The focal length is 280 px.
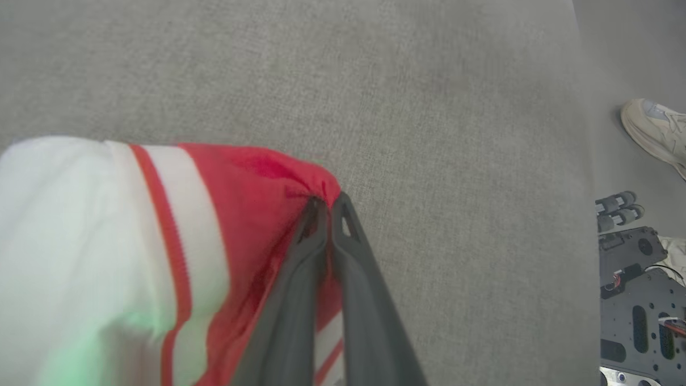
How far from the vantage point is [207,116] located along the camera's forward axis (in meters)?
0.15

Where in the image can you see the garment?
(91, 240)

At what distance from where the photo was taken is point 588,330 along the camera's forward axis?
0.504 feet

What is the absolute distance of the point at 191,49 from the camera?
16.0 centimetres

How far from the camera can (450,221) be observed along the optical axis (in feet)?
0.50

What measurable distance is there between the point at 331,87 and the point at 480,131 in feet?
0.33

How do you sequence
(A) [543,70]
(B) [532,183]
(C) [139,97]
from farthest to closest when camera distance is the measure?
1. (A) [543,70]
2. (B) [532,183]
3. (C) [139,97]

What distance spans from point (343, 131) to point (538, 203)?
12.9 cm

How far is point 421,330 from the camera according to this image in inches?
5.26

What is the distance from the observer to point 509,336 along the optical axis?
0.471 ft

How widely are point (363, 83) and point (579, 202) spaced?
6.30 inches

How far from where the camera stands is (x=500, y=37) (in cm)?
20.9

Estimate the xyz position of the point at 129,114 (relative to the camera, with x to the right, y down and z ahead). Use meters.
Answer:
(-0.114, -0.042, 0.141)

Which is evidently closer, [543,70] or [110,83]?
[110,83]

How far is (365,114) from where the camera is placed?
6.42 inches

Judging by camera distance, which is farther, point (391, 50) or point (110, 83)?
point (391, 50)

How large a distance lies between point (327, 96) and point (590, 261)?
0.19 meters

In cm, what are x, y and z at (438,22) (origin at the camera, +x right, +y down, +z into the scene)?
(7.2, -12.7, 20.0)
